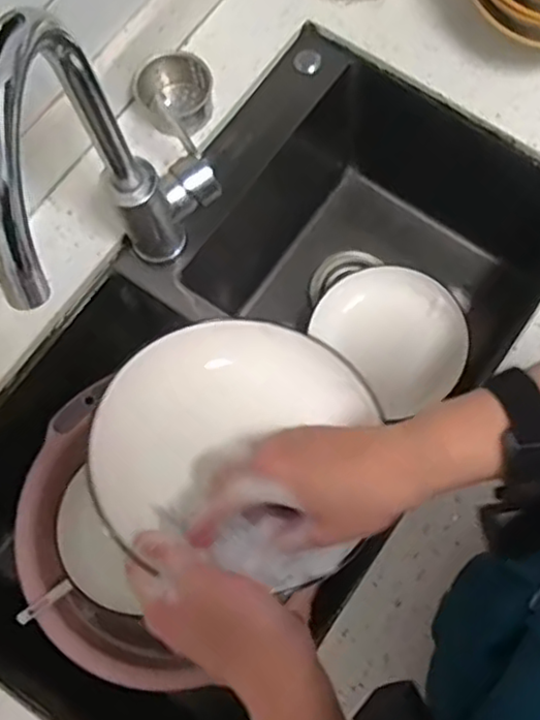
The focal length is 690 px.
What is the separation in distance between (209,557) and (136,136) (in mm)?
483

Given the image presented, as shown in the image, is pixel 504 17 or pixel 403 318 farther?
pixel 403 318

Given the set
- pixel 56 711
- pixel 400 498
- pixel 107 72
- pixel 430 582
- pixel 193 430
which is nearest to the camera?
pixel 400 498

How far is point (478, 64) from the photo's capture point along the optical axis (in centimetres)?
72.6

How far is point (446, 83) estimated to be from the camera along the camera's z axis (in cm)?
71.4

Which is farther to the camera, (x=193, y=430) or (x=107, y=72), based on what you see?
(x=107, y=72)

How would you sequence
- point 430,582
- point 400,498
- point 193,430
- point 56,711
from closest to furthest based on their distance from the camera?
point 400,498 → point 193,430 → point 430,582 → point 56,711

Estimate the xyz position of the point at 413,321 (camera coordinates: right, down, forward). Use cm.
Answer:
(17.7, -4.6, 83.0)

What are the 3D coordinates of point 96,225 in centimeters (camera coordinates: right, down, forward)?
(-16.4, -12.8, 68.6)

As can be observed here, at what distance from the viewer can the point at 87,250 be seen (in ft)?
2.260

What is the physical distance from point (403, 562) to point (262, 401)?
0.698ft

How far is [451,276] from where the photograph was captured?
931mm

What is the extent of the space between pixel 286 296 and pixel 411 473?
610 mm

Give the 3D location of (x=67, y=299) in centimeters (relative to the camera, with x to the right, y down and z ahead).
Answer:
(-19.1, -5.7, 68.5)

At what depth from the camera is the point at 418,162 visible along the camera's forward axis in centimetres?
86.4

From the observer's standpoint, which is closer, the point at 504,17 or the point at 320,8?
the point at 504,17

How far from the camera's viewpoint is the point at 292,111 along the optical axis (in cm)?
74.3

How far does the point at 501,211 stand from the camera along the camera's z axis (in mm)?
858

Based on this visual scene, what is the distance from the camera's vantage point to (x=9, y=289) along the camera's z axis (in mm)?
388

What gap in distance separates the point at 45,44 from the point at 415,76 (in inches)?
16.51

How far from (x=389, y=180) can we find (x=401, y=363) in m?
0.241

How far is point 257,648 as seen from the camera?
353mm

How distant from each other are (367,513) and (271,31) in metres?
0.598
